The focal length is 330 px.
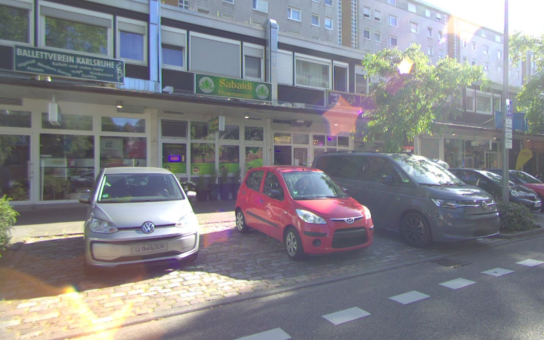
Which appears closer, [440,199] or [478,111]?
[440,199]

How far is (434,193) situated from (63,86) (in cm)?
989

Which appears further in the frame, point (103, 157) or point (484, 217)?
point (103, 157)

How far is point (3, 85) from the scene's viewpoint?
9.68 meters

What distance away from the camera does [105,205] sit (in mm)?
5251

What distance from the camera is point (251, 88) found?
12.3 metres

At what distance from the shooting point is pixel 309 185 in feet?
24.7

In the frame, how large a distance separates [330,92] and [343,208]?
29.9ft

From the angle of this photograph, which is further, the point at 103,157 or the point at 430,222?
the point at 103,157

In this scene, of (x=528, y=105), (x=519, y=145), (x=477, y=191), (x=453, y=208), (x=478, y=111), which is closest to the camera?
(x=453, y=208)

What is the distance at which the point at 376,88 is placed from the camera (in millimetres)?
8752

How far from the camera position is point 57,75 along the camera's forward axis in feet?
32.4

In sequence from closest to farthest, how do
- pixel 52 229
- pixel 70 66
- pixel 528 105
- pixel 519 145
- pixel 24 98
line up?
pixel 52 229, pixel 70 66, pixel 24 98, pixel 528 105, pixel 519 145

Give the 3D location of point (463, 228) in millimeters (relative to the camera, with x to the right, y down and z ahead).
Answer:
(3513, 1031, 5914)

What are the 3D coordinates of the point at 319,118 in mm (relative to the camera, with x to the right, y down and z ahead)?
(2228, -2313, 15565)

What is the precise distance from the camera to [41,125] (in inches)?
442

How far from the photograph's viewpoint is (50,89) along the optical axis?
10019 millimetres

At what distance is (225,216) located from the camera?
9.57 meters

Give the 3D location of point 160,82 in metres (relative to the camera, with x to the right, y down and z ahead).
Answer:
(-4.15, -3.18, 12.86)

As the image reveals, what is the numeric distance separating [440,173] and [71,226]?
860cm

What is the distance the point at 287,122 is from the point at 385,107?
6.17 metres

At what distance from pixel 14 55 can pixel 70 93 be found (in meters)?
1.60

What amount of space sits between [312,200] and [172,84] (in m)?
9.29
